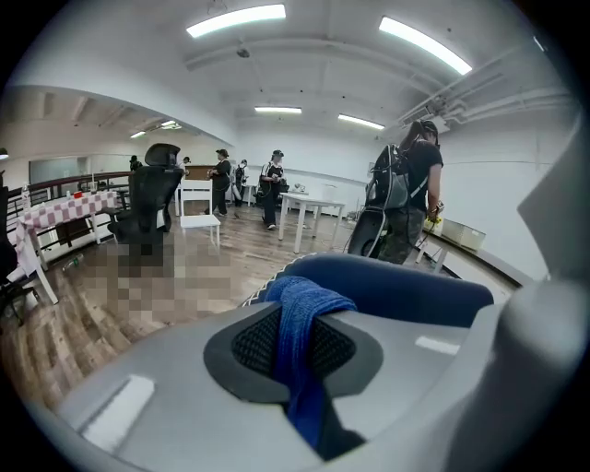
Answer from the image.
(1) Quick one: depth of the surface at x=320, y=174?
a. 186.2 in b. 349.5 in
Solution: a. 186.2 in
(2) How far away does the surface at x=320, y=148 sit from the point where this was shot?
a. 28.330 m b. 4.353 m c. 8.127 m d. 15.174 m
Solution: b. 4.353 m
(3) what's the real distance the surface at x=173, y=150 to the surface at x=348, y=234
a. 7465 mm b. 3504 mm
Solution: b. 3504 mm
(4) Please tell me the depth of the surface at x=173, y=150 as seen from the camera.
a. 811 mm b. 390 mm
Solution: a. 811 mm
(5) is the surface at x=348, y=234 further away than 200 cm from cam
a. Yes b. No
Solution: a. Yes
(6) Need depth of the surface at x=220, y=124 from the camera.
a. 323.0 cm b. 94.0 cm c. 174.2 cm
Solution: a. 323.0 cm
